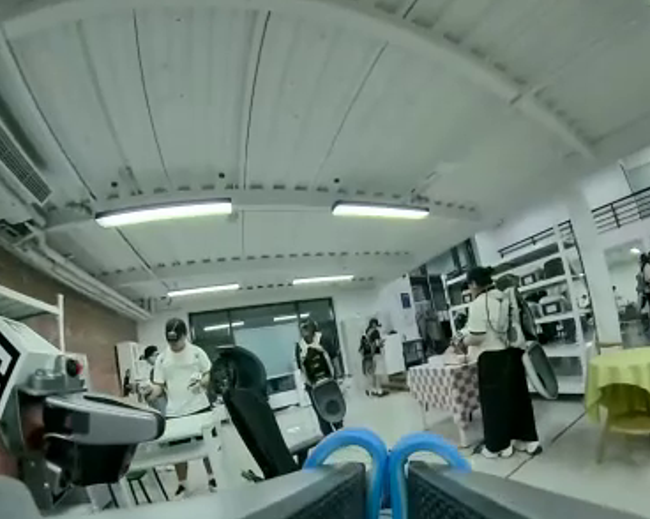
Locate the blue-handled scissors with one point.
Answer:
(400, 512)

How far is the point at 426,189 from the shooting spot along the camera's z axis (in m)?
3.26

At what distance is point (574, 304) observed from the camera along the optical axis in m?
1.96

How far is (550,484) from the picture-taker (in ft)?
2.77

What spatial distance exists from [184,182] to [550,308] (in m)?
4.18

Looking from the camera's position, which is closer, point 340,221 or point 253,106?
point 253,106

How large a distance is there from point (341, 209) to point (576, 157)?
2.93 m

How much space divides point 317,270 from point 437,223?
2.17 m

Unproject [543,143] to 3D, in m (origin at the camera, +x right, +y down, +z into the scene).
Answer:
(2.286, -1.453, 2.360)

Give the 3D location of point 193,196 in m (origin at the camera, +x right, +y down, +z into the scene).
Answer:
(-1.328, -0.664, 2.737)

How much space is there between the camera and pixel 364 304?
515.9 cm

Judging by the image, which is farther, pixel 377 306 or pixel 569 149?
pixel 377 306

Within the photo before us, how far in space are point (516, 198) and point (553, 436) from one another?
3.21 meters

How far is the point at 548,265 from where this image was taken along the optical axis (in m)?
2.45

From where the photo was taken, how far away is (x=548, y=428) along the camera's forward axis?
152.0cm

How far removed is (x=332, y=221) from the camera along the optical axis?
12.467 feet

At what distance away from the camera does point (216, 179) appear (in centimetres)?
269.7
